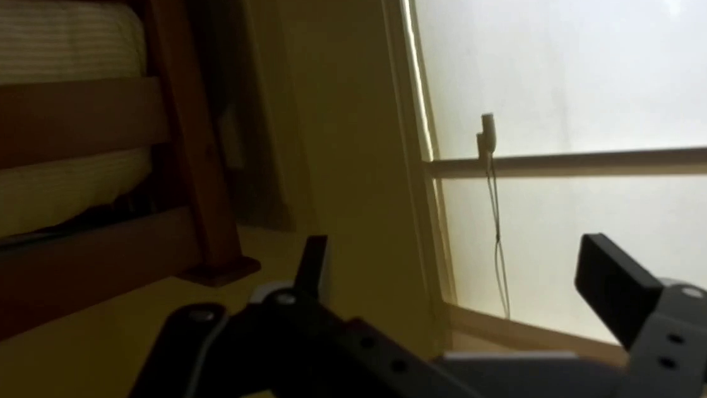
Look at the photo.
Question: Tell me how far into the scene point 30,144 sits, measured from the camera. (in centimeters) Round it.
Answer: Estimated at 45 cm.

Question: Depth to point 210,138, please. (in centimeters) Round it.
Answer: Close to 54 cm.

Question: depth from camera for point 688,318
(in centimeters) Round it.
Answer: Its depth is about 10 cm.

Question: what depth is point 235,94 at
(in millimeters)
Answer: 637 mm or so.

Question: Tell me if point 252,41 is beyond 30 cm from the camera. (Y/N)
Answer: Y

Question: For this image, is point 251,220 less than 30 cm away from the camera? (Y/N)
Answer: N

